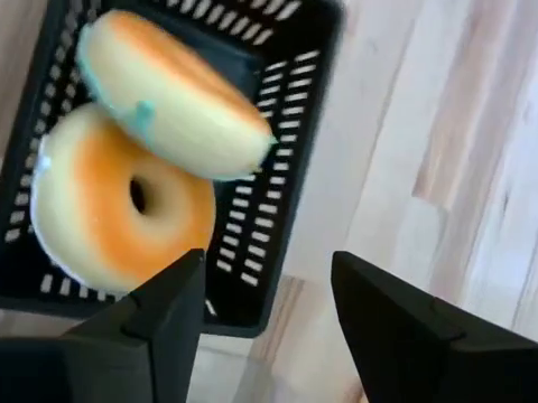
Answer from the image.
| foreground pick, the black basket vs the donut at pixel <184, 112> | the donut |
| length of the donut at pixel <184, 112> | 0.073m |
